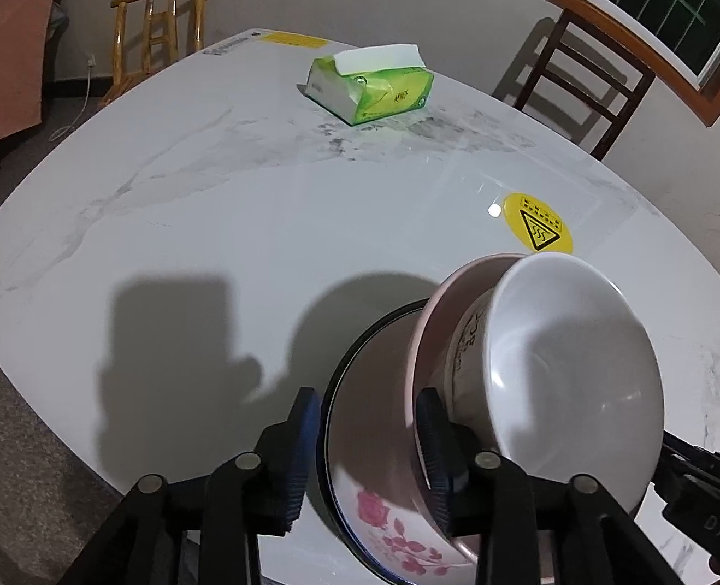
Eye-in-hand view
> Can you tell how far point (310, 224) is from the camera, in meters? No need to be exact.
0.27 meters, roughly.
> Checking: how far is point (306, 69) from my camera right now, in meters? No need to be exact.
The camera is 0.43 meters from point (306, 69).
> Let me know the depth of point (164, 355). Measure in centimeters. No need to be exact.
19 centimeters.
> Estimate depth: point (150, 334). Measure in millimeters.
It's about 199 millimeters away.
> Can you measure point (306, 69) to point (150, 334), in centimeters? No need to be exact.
It's about 44 centimeters.
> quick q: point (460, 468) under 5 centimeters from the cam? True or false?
False
